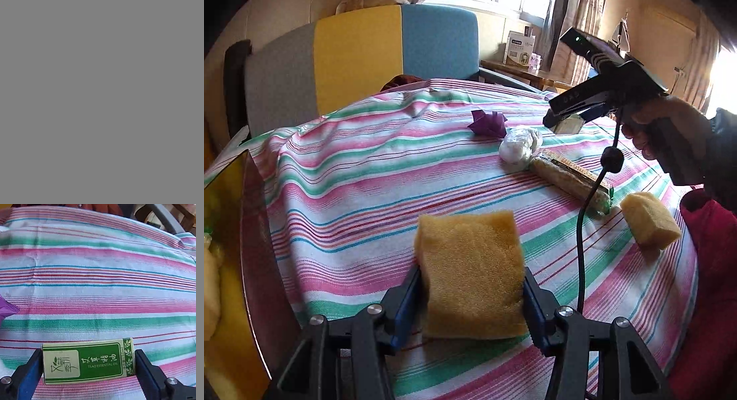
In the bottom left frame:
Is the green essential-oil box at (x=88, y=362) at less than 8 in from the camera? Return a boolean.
True
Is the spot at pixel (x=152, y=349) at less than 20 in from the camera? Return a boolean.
True
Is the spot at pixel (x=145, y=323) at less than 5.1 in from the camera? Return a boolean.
False
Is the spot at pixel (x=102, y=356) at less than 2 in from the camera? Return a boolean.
False
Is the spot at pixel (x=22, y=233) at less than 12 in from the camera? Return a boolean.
True
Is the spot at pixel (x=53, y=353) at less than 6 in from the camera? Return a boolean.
True
